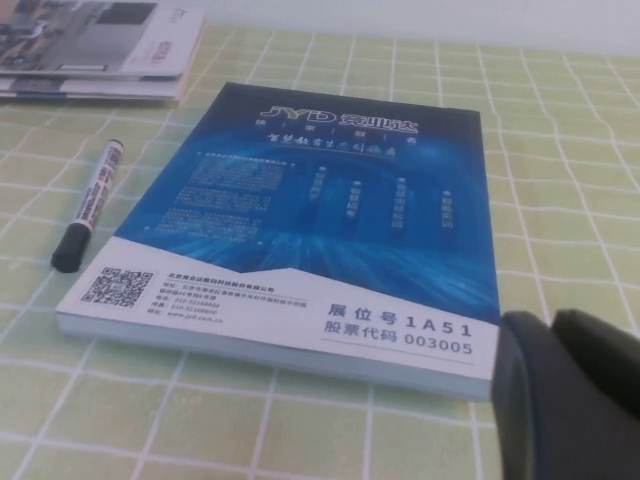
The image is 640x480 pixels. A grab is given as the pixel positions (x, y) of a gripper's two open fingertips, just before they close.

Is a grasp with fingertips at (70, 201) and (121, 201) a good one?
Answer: Yes

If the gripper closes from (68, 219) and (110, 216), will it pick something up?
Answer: Yes

